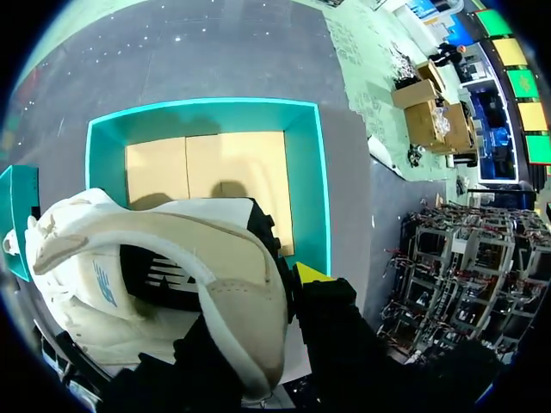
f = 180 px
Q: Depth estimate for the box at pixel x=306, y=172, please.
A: about 0.32 m
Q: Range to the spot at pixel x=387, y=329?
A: about 1.84 m
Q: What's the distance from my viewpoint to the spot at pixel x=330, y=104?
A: about 1.35 m
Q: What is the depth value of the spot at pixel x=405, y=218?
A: about 1.80 m
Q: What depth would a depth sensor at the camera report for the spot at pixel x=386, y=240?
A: about 1.67 m
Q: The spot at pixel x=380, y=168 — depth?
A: about 1.59 m
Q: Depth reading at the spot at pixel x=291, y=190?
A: about 0.39 m
